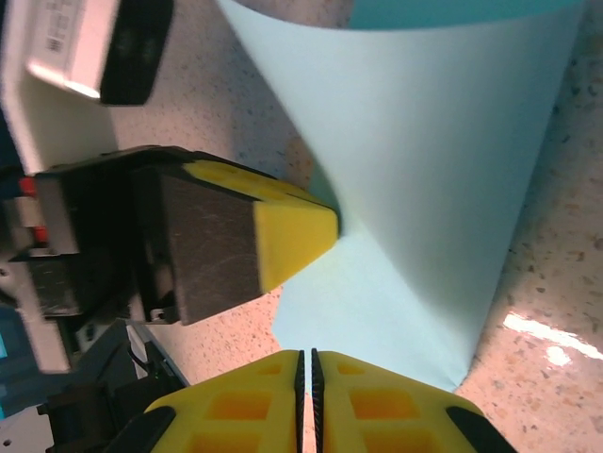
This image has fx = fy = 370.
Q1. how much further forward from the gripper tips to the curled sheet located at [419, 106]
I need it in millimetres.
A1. 47 millimetres

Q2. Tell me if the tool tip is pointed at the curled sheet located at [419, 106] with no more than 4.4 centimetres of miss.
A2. no

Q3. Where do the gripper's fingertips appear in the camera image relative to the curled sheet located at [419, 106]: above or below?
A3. below

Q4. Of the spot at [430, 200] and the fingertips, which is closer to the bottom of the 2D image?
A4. the fingertips

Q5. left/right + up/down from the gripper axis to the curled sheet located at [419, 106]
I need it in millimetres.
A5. 33 millimetres right, then 57 millimetres up

